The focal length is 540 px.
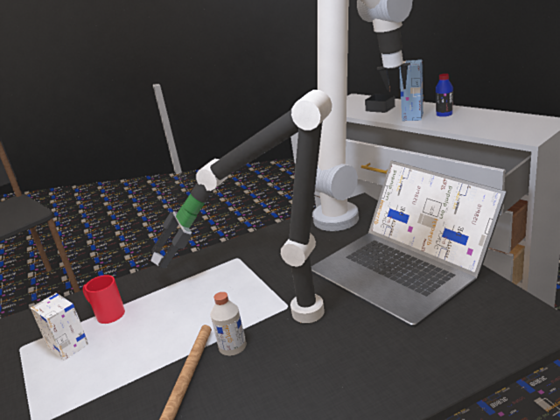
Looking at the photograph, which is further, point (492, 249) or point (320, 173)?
point (492, 249)

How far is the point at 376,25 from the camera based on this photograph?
1.517 meters

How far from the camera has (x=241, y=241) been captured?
5.284 ft

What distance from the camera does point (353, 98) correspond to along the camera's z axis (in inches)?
86.72

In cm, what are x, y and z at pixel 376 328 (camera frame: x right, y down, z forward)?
(21.2, 26.0, 117.7)

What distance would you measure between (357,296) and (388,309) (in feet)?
0.303

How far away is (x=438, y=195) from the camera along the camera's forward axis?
1.368m

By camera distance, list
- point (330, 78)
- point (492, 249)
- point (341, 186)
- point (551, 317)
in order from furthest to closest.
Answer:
point (492, 249) > point (341, 186) > point (330, 78) > point (551, 317)

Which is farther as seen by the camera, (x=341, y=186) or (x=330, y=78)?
(x=341, y=186)

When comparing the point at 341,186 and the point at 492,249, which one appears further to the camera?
the point at 492,249

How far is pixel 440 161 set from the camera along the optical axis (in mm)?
1589

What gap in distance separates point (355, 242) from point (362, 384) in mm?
511

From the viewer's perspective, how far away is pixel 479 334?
3.654 feet

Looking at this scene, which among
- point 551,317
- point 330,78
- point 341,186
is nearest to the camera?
point 551,317

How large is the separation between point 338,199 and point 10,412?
0.952 metres

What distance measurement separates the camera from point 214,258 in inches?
60.74

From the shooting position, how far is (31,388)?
1167 mm

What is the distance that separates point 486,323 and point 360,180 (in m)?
0.895

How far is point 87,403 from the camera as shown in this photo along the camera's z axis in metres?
1.101

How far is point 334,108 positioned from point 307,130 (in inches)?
18.94

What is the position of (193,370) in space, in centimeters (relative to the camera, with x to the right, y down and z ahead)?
(-18.0, 33.6, 112.2)

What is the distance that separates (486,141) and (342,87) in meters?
0.504

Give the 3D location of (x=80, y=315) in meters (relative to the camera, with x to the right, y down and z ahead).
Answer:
(-0.514, 0.272, 1.387)
